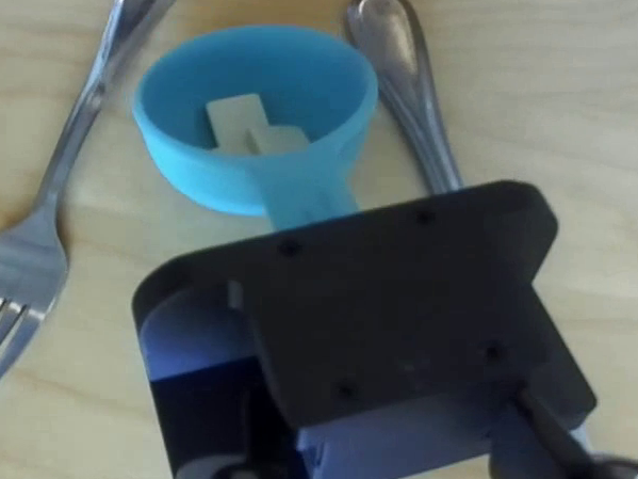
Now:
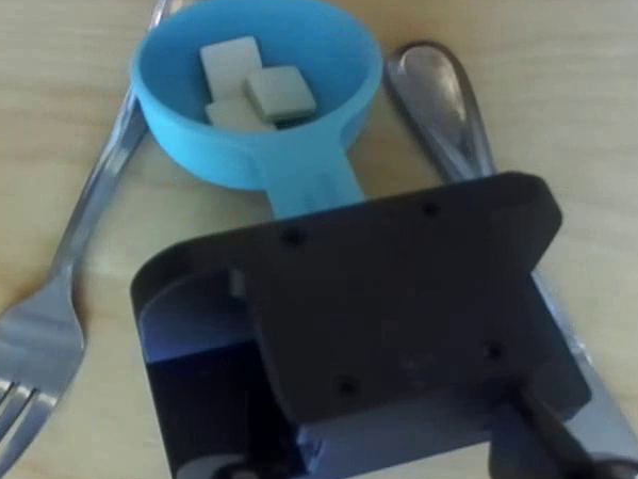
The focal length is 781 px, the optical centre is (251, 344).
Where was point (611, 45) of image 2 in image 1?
out of view
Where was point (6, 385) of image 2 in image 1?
[0, 302]
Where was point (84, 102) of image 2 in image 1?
[64, 41]
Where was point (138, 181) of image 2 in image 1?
[115, 117]
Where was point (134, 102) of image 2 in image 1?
[111, 42]
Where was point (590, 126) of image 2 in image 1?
[528, 72]
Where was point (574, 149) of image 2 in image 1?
[512, 94]
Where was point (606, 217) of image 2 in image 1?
[535, 157]
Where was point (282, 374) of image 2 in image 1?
moved
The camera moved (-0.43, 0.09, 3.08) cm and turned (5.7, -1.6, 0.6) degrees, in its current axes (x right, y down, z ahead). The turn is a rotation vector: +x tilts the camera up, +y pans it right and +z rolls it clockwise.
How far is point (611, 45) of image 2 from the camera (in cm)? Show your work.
In image 1: out of view, so can't triangulate
Depth: about 27.0 cm
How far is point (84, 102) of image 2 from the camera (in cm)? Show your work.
In image 1: (64, 41)
Lens distortion: small
Without the rotation = (64, 41) rotated by (-5.7, 1.6, -0.6) degrees = (90, 131)
Shift in y = 131 - 102 = 29 px
Pixels from centre = 131 - 344 = -213 px
Depth = (focal length * move down - pixels from centre * move ahead) / shift = (781 * 0.09 - (-213) * 3.08) / 29 = (70.29 - (-656.04)) / 29 = 726.33 / 29 = 25.0 cm
